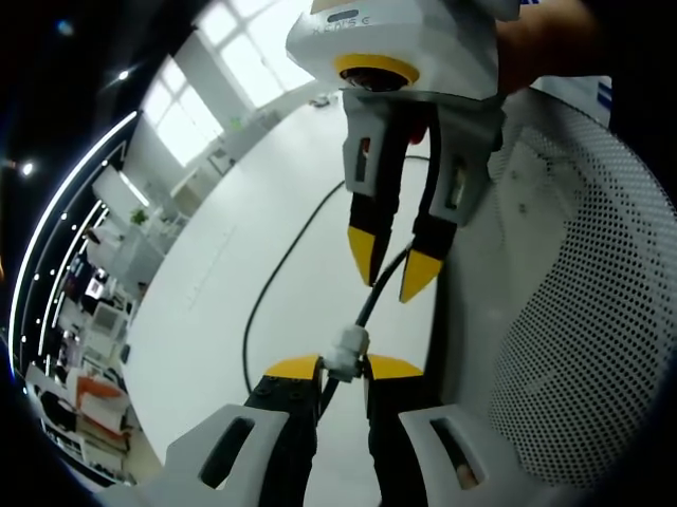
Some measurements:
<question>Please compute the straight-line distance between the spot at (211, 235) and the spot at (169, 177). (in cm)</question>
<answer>432.5 cm.</answer>
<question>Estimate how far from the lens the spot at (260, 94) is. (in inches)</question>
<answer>80.3 in.</answer>
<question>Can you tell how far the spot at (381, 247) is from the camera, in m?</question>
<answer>0.142 m.</answer>
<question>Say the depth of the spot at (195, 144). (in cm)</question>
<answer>277.4 cm.</answer>
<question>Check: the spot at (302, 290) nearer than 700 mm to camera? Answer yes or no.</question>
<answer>Yes.</answer>
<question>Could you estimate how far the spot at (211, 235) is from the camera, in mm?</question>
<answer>704 mm.</answer>
